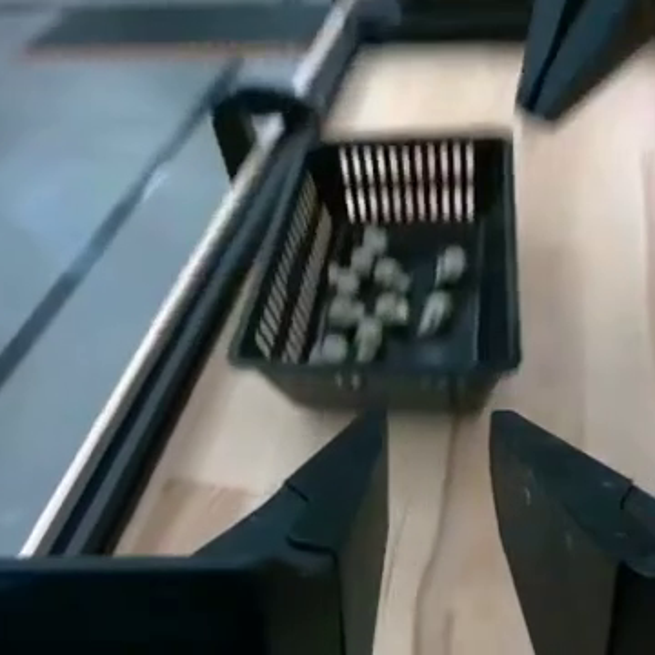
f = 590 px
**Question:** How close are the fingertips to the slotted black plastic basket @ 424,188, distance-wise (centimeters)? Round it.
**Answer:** 24

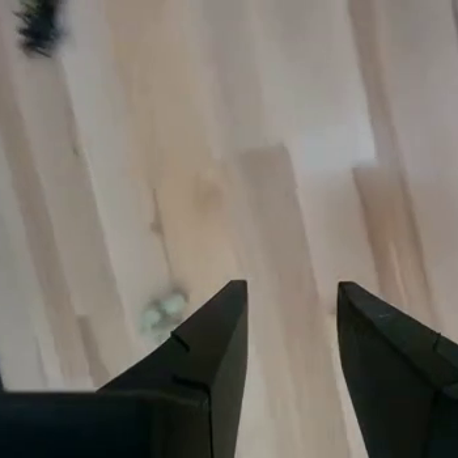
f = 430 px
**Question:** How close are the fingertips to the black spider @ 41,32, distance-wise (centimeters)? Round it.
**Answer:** 26

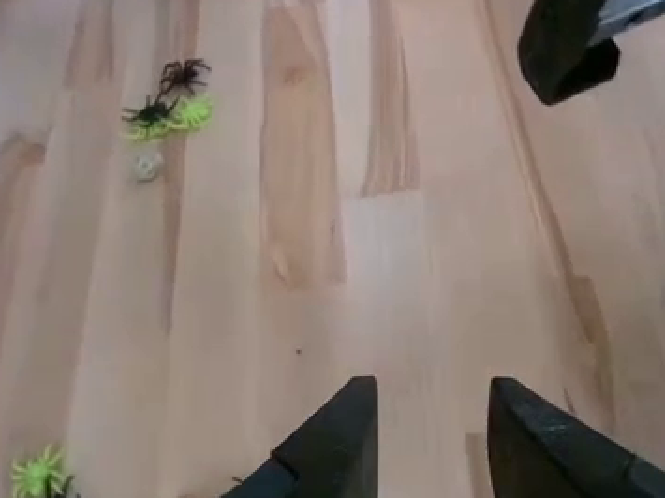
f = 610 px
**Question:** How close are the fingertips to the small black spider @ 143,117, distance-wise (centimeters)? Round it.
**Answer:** 33

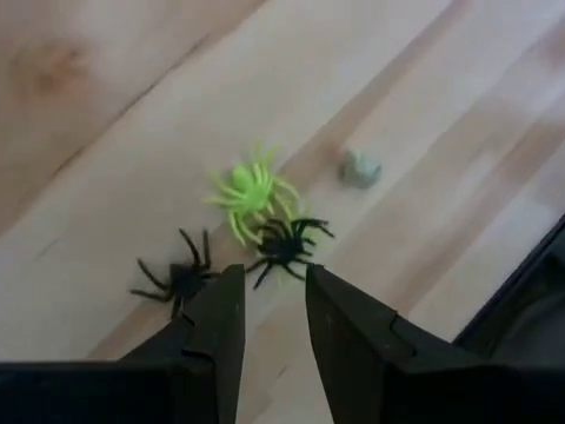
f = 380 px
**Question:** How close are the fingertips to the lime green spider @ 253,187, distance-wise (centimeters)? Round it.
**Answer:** 3

